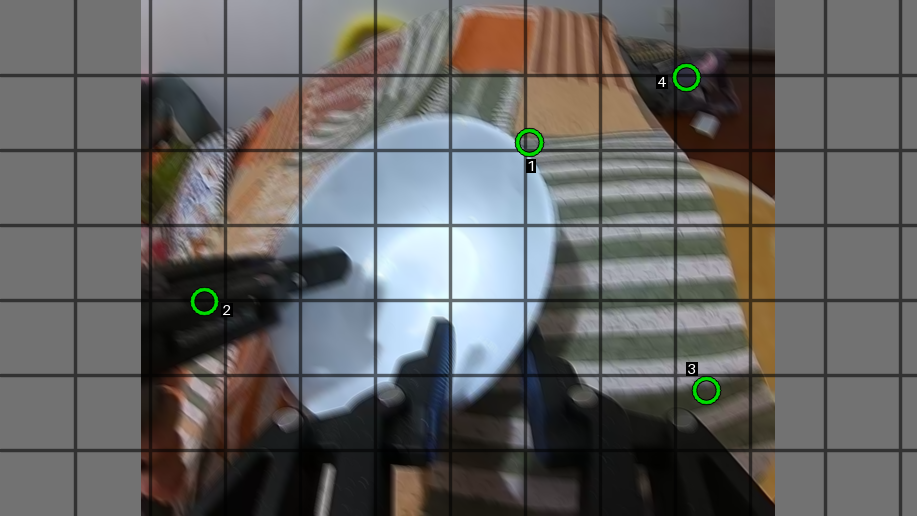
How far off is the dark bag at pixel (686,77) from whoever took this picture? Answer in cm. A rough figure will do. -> approximately 82 centimetres
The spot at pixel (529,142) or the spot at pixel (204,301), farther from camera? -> the spot at pixel (529,142)
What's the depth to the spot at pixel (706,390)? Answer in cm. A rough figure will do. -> approximately 9 centimetres
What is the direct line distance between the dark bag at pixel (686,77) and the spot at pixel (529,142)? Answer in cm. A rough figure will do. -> approximately 106 centimetres
